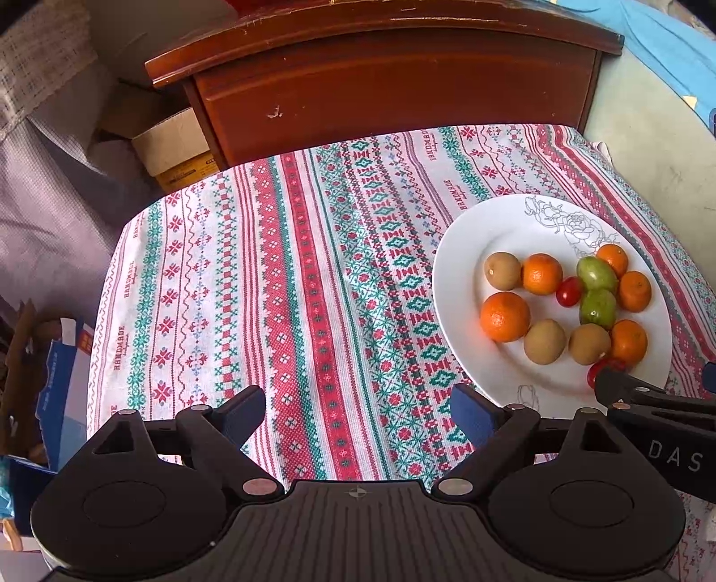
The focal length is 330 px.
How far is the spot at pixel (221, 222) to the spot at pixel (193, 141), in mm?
191 millimetres or so.

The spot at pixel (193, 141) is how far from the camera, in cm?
Depth: 37.1 centimetres.

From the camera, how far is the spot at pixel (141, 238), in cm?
28.7 centimetres, roughly.

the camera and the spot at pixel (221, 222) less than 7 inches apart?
No

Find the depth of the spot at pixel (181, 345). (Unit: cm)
It's 22.8 centimetres away.

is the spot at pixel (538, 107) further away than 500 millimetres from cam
No

